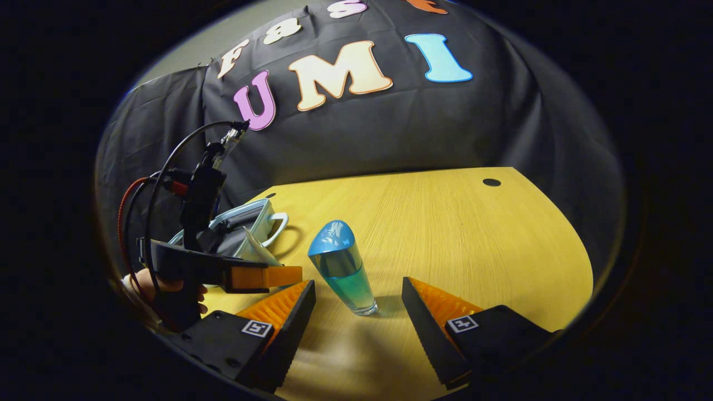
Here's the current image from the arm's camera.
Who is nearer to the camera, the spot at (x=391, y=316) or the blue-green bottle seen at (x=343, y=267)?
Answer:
The blue-green bottle seen at (x=343, y=267)
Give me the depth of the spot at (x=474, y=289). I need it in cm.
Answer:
17.5 centimetres
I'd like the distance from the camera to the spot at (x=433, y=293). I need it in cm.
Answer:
11.5 centimetres
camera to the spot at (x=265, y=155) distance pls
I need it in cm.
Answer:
79.1 centimetres
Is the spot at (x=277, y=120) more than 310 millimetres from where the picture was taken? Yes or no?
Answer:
Yes
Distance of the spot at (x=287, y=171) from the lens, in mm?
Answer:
803 millimetres
